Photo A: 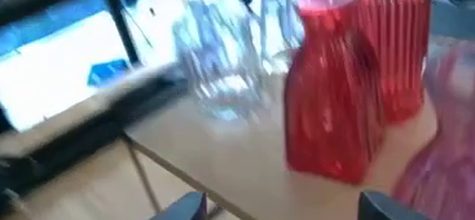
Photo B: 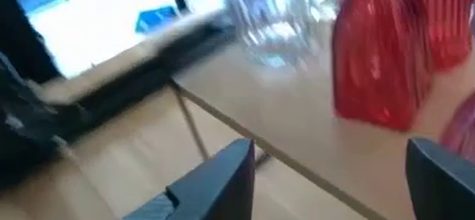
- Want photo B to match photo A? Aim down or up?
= up
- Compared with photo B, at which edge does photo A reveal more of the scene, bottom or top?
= top
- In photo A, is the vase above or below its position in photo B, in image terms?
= below
